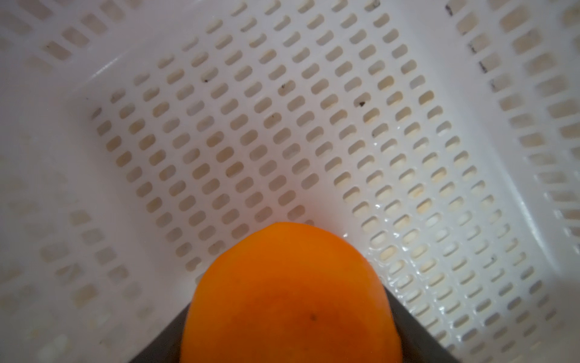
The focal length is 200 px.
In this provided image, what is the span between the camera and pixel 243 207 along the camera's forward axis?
115 mm

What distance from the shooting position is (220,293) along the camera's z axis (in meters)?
0.062

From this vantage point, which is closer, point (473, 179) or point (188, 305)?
point (188, 305)

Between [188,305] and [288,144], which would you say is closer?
[188,305]

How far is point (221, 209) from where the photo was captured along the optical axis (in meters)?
0.115

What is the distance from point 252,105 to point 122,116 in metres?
0.071

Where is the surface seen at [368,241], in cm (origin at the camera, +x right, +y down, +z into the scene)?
(4.4, 3.3, 11.8)

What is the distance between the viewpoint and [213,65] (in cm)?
11.0

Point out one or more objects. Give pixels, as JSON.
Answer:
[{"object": "small round bright-orange fruit", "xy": [289, 298]}]

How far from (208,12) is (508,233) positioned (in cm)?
20.6

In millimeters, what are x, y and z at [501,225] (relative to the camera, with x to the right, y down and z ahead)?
(123, 25, 119)

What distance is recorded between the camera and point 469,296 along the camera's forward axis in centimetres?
12.2

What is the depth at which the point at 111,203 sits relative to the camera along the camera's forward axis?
113 millimetres

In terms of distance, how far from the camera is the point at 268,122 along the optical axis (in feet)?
0.370

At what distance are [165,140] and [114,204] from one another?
0.144ft

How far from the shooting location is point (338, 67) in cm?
11.2

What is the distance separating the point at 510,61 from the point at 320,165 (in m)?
0.106
